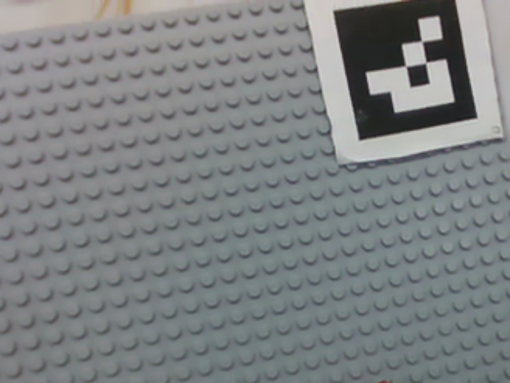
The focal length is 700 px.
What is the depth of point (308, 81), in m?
0.271
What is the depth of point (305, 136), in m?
0.272
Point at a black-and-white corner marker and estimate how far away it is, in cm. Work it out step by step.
Pixel: (401, 49)
Opposite edges: (322, 83), (489, 57)
Size in the image = √((489 − 322)² + (83 − 57)²) = 169 px
Real size ≈ 7.0 cm
Distance = focal length × real size / size in the image = 700 × 7.0 / 169 = 29.0 cm
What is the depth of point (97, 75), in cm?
25.4
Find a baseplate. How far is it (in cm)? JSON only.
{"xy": [139, 273], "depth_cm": 25.8}
